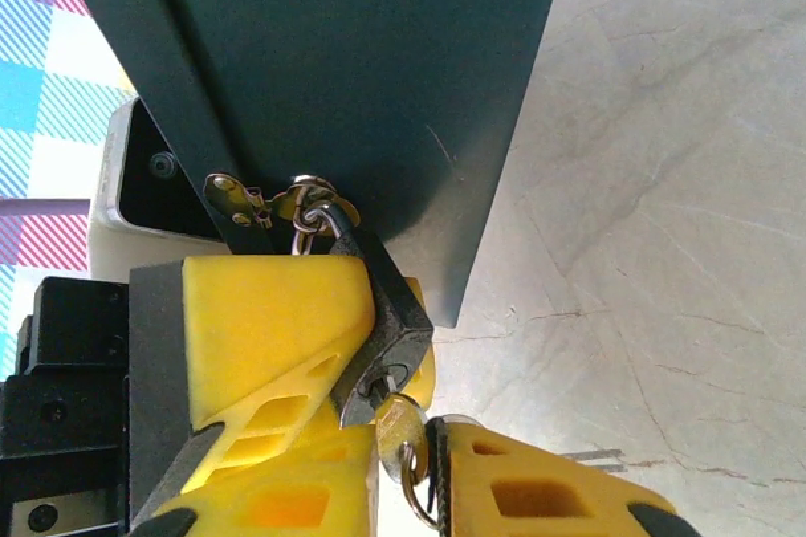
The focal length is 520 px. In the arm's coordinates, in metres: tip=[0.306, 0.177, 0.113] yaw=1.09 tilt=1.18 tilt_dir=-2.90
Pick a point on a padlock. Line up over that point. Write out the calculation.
Padlock: pixel (382, 321)
Where the gripper would land: (719, 437)
Gap right in the image ≈ -0.002 m
Gap up in the image ≈ 0.024 m
Image right, in the arm's axes = (cos(yaw), sin(yaw)) = (cos(1.09), sin(1.09)) = (0.462, 0.887)
Image up, in the arm's axes = (-sin(yaw), cos(yaw)) = (-0.887, 0.462)
Move = gap right × image right + gap up × image up = -0.002 × (0.462, 0.887) + 0.024 × (-0.887, 0.462) = (-0.022, 0.009) m
Goal = tip + move = (0.306, 0.177) + (-0.022, 0.009) = (0.284, 0.186) m
Distance to move = √((-0.022)² + 0.009²) = 0.024 m
Lined up to begin with (within 0.02 m)? 0.024 ≥ 0.02, so no
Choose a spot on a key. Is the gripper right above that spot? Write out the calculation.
Key: pixel (402, 431)
Where the gripper would land: (719, 437)
Gap right in the image ≈ -0.001 m
Gap up in the image ≈ 0.003 m
Image right, in the arm's axes = (cos(yaw), sin(yaw)) = (cos(1.09), sin(1.09)) = (0.462, 0.887)
Image up, in the arm's axes = (-sin(yaw), cos(yaw)) = (-0.887, 0.462)
Move = gap right × image right + gap up × image up = -0.001 × (0.462, 0.887) + 0.003 × (-0.887, 0.462) = (-0.003, 0.000) m
Goal = tip + move = (0.306, 0.177) + (-0.003, 0.000) = (0.303, 0.177) m
Distance to move = √((-0.003)² + 0.000²) = 0.003 m
Lined up (within 0.02 m)? 0.003 < 0.02, so yes
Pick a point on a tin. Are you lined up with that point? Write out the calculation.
Tin: pixel (354, 56)
Where the gripper would land: (719, 437)
Gap right in the image ≈ 0.012 m, ignoring height (the point only appears left of the landing spot because of the viewpoint)
Gap up in the image ≈ 0.068 m
Image right, in the arm's axes = (cos(yaw), sin(yaw)) = (cos(1.09), sin(1.09)) = (0.462, 0.887)
Image up, in the arm's axes = (-sin(yaw), cos(yaw)) = (-0.887, 0.462)
Move = gap right × image right + gap up × image up = 0.012 × (0.462, 0.887) + 0.068 × (-0.887, 0.462) = (-0.055, 0.042) m
Goal = tip + move = (0.306, 0.177) + (-0.055, 0.042) = (0.251, 0.219) m
Distance to move = √((-0.055)² + 0.042²) = 0.069 m
Lined up (within 0.02 m)? 0.069 ≥ 0.02, so no
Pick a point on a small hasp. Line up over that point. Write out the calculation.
Small hasp: pixel (235, 195)
Where the gripper would land: (719, 437)
Gap right in the image ≈ -0.036 m
Gap up in the image ≈ 0.058 m
Image right, in the arm's axes = (cos(yaw), sin(yaw)) = (cos(1.09), sin(1.09)) = (0.462, 0.887)
Image up, in the arm's axes = (-sin(yaw), cos(yaw)) = (-0.887, 0.462)
Move = gap right × image right + gap up × image up = -0.036 × (0.462, 0.887) + 0.058 × (-0.887, 0.462) = (-0.068, -0.005) m
Goal = tip + move = (0.306, 0.177) + (-0.068, -0.005) = (0.238, 0.172) m
Distance to move = √((-0.068)² + (-0.005)²) = 0.068 m
Lined up to begin with (within 0.02 m)? 0.068 ≥ 0.02, so no
